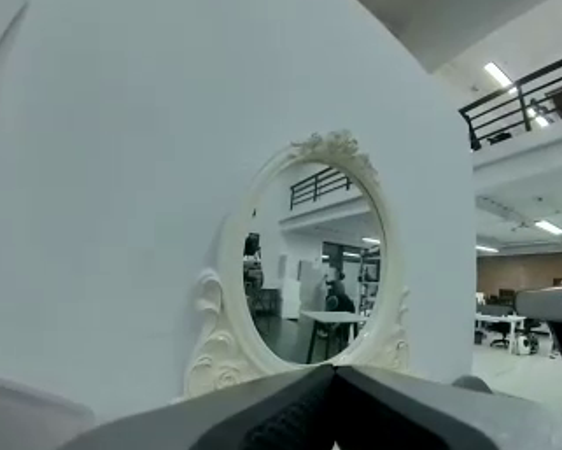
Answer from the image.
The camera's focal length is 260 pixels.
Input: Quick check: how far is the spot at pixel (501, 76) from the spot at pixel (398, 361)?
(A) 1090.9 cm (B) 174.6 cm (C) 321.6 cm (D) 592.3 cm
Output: D
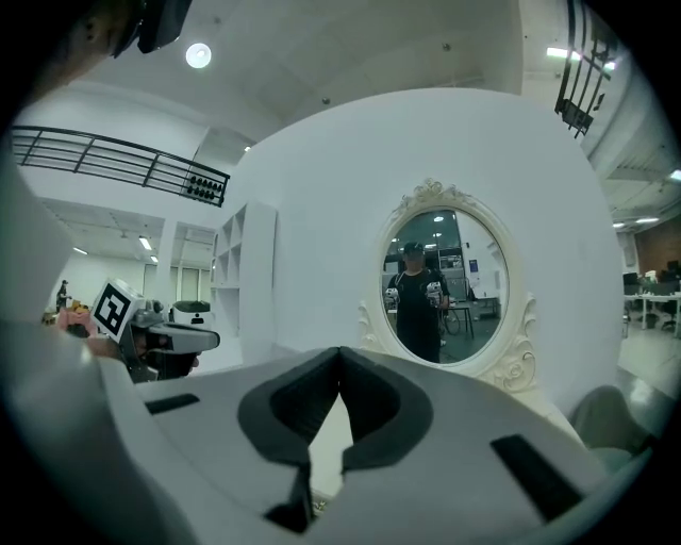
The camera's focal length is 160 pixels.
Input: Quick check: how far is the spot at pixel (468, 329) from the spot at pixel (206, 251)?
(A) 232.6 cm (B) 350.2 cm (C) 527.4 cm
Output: C
